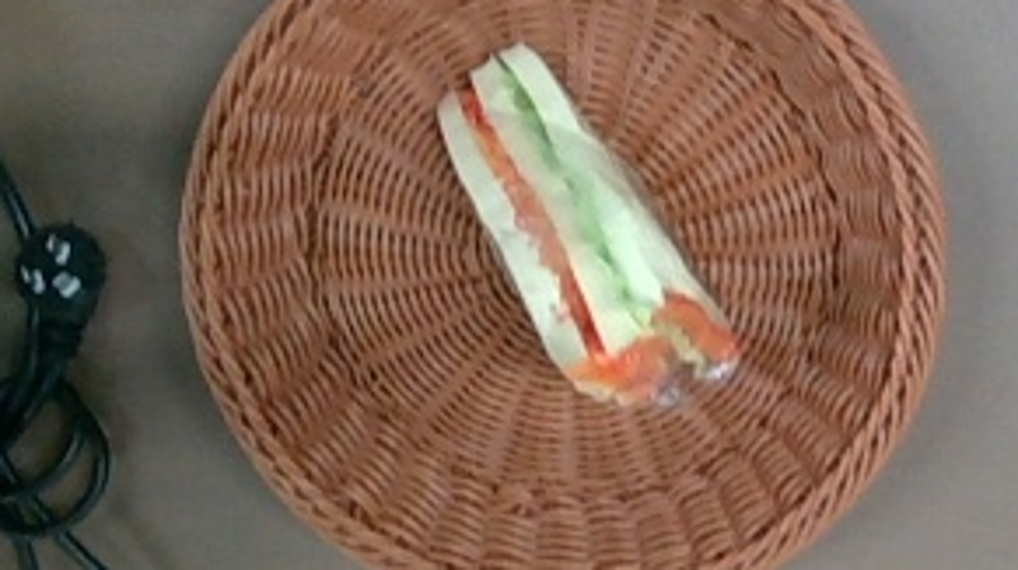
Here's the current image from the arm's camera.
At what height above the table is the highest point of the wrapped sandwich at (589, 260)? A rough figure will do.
0.10 meters
